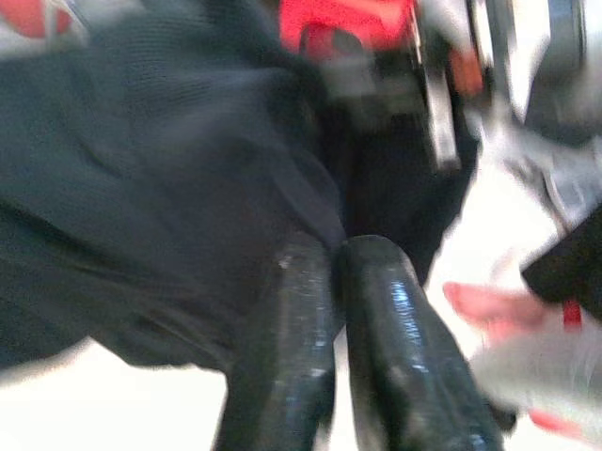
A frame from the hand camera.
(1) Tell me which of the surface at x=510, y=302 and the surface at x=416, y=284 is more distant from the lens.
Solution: surface at x=510, y=302
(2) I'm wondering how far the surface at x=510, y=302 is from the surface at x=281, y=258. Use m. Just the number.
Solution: 0.993
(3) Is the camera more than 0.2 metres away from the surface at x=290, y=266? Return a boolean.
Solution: false
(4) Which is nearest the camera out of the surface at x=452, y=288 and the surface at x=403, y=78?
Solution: surface at x=403, y=78
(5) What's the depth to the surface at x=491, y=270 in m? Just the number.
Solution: 1.011
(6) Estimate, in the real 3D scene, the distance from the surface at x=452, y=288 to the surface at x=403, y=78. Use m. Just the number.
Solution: 0.889
